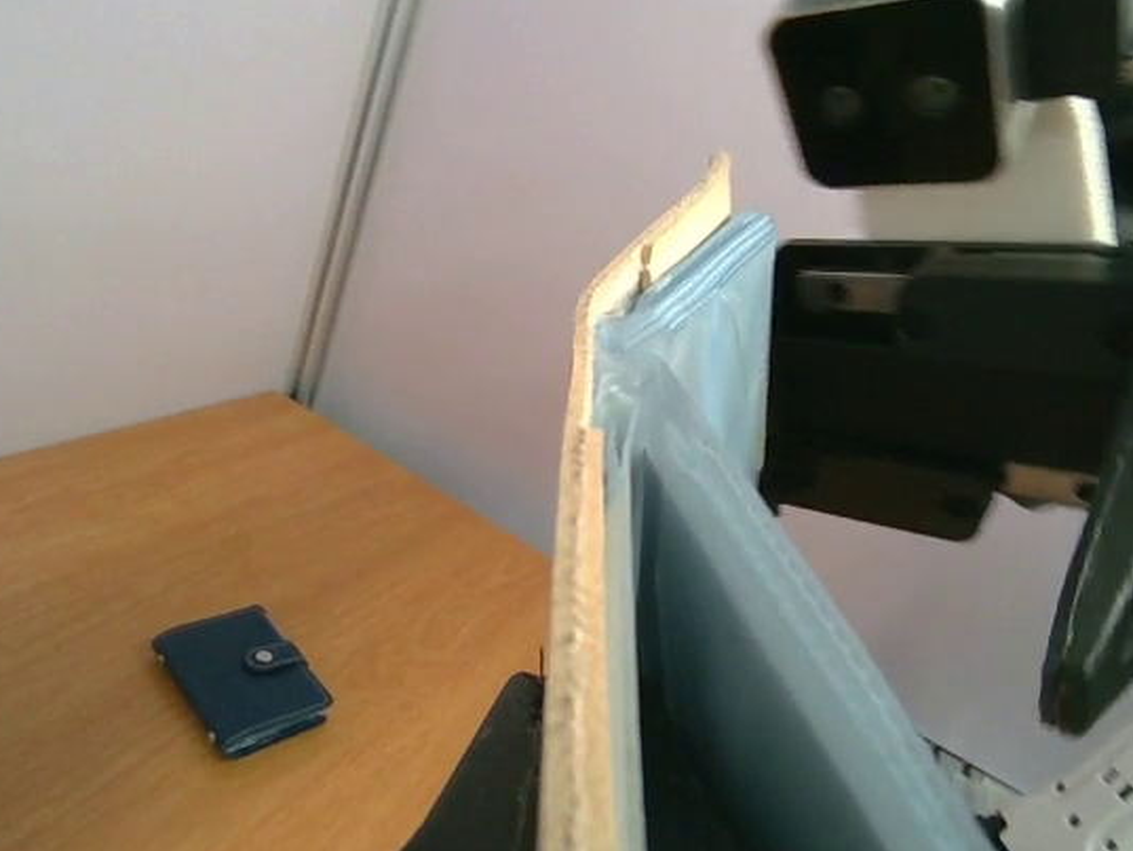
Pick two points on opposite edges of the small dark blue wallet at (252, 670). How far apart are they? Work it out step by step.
Physical size ≈ 7.5 cm
Edge pixels: (194, 708), (294, 644)
Size in the image = √((294 − 194)² + (708 − 644)²) = 119 px
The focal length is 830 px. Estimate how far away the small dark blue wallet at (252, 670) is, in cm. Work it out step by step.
Distance from the camera = focal length × physical size ÷ size in the image = 830 × 7.5 ÷ 119 = 52.3 cm
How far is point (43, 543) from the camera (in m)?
0.602
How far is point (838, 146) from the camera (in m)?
0.170
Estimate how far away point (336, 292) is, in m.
0.917
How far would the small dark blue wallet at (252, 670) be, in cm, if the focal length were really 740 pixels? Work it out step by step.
Distance from the camera = focal length × physical size ÷ size in the image = 740 × 7.5 ÷ 119 = 46.6 cm
